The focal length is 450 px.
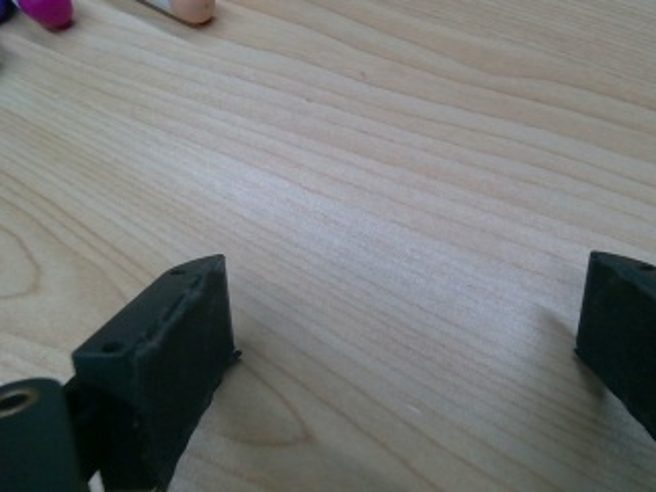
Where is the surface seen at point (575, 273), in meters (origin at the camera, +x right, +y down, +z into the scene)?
(0.063, 0.007, 0.108)

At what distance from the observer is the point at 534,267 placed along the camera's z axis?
10.9 cm

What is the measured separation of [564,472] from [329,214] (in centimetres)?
8.1

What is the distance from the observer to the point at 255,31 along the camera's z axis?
0.159 m

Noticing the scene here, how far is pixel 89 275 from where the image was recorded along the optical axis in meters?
0.117

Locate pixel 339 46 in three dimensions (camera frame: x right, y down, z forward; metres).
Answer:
(0.004, -0.069, 0.153)

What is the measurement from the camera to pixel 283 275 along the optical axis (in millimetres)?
113

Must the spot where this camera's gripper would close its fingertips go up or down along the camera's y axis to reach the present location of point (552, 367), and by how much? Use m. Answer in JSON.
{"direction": "down", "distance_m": 0.021}

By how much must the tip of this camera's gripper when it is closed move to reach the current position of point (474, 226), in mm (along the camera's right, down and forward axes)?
(20, -12, 5)

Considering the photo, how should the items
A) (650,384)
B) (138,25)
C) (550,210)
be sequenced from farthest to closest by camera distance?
(138,25) > (550,210) > (650,384)

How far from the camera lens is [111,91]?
14.9 centimetres

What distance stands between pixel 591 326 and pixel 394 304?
43 millimetres

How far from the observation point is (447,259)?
112 mm

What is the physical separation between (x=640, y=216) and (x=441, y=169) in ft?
0.183

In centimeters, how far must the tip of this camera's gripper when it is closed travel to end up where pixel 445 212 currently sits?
2.2

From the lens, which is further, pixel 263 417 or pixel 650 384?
pixel 263 417

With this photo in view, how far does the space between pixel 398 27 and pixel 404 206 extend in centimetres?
7.6

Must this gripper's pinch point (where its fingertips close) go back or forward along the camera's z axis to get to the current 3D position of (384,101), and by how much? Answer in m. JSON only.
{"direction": "forward", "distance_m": 0.028}

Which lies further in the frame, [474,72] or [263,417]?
[474,72]

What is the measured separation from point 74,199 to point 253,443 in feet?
0.274

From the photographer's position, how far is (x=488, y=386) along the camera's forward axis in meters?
0.096

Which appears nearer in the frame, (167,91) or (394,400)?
(394,400)

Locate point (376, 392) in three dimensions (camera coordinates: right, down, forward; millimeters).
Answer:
(11, 32, 98)

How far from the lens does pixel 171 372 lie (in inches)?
2.61

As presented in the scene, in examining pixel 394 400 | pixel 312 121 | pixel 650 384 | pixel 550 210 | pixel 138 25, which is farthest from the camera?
pixel 138 25

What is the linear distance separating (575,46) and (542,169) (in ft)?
0.192

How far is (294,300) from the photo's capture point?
110 mm
